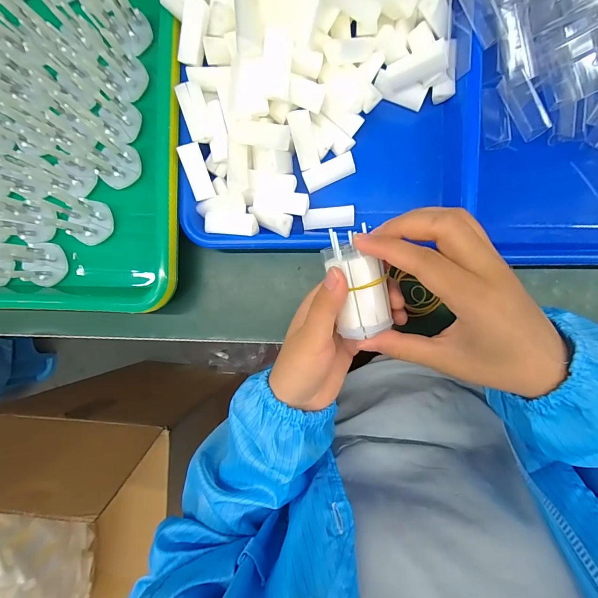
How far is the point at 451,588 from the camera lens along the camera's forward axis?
0.635 feet

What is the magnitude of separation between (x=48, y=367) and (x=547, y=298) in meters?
1.304

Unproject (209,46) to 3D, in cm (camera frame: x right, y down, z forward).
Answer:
(-7.4, -20.9, 29.0)

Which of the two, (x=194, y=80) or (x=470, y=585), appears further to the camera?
(x=194, y=80)

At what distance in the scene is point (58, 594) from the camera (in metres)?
0.473

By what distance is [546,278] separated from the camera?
1.025ft

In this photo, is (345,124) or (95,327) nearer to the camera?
(345,124)

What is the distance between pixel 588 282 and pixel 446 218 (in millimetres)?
206

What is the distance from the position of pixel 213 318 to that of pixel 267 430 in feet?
0.428

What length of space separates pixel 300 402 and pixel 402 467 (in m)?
0.126

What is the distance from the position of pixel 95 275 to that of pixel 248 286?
0.144 meters

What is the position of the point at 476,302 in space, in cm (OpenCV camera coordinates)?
(9.7, 0.2, 19.3)

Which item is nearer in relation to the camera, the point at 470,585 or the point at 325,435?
the point at 470,585

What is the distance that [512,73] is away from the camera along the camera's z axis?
0.291m

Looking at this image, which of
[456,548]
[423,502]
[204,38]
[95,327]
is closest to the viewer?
[456,548]

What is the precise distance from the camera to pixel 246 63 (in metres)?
0.260

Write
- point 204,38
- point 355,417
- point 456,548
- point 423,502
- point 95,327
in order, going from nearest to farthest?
1. point 456,548
2. point 423,502
3. point 204,38
4. point 95,327
5. point 355,417

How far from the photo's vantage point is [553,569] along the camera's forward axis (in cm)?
19.9

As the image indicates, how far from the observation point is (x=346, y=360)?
11.49 inches

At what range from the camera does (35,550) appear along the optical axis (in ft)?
1.474

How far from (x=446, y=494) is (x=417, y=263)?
184 millimetres

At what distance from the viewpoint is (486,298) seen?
0.191 m

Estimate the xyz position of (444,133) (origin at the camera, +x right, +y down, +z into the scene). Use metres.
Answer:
(0.129, -0.147, 0.312)
